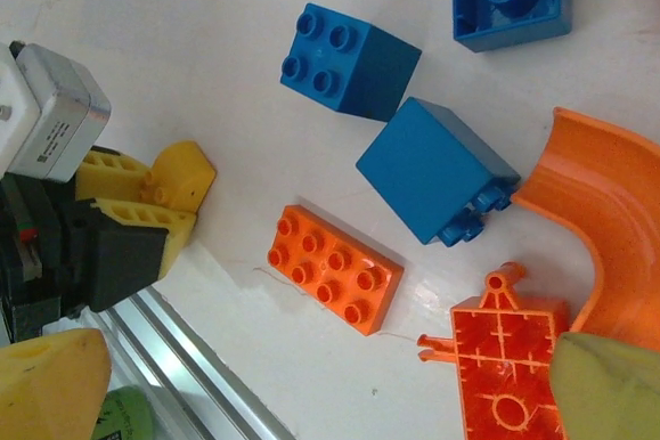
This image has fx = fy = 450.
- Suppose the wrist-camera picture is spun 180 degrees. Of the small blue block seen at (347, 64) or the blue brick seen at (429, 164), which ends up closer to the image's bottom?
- the small blue block
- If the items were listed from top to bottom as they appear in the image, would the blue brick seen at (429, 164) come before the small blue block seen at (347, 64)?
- no
